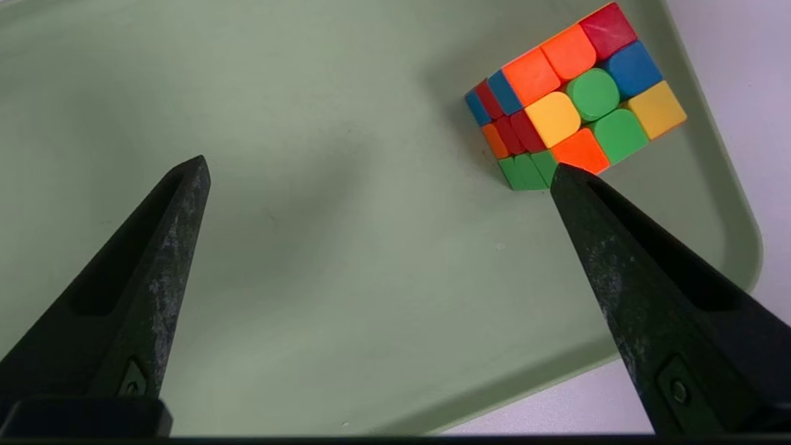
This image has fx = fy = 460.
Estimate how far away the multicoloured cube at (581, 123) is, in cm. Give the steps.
Real span ≈ 5.5 cm
Opposite edges: (536, 47), (608, 167)
Span in pixels = √((608 − 536)² + (167 − 47)²) = 140 px
Distance from the camera = focal length × real span / span in pixels = 460 × 5.5 / 140 = 18.1 cm
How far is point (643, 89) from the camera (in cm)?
18.1
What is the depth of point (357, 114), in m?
0.235
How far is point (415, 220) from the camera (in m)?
0.233
